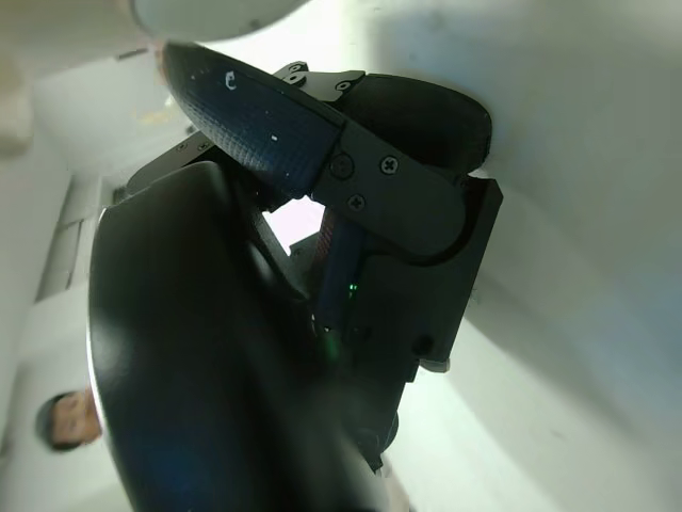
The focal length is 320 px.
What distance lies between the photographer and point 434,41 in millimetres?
88

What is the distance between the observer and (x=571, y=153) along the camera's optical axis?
70 millimetres

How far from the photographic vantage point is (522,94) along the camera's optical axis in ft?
0.241

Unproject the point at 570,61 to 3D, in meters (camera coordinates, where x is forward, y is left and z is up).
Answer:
(0.062, -0.047, 0.037)

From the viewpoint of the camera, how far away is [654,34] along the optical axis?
0.160 ft

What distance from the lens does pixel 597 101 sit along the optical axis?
0.061m

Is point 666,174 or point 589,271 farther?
point 589,271

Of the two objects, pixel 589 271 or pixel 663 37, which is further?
pixel 589 271

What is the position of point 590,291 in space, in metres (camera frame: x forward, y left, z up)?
(0.080, -0.066, -0.011)

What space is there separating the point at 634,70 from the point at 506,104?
2.7 centimetres

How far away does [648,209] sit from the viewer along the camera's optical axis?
6.2cm

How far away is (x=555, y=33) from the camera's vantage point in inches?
2.44

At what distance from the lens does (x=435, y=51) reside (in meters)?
0.090

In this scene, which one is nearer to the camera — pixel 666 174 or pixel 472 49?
pixel 666 174

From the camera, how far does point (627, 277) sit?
2.81 inches

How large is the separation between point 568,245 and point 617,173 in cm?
2.3

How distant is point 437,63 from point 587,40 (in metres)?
0.040

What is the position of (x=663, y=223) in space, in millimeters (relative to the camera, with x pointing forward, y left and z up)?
(60, -65, 5)

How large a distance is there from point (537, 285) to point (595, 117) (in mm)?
49

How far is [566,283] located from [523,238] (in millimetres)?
16
